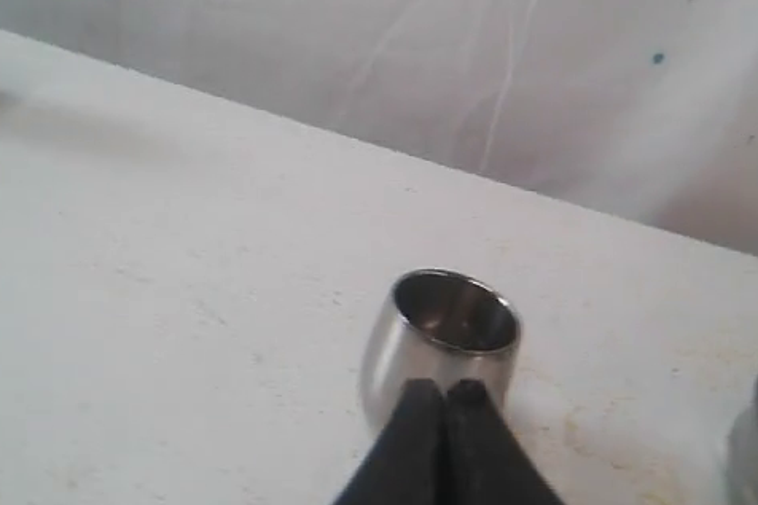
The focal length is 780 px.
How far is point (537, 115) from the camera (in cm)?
77.6
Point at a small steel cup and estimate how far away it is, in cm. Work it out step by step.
Position in the image: (440, 346)
Opposite edges: (364, 357), (519, 327)
Apparent size = √((519 − 364)² + (357 − 327)²) = 158 px
Actual size ≈ 7.6 cm
Depth = focal length × actual size ÷ apparent size = 780 × 7.6 ÷ 158 = 37.5 cm
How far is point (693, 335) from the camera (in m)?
0.574
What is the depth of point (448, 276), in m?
0.402
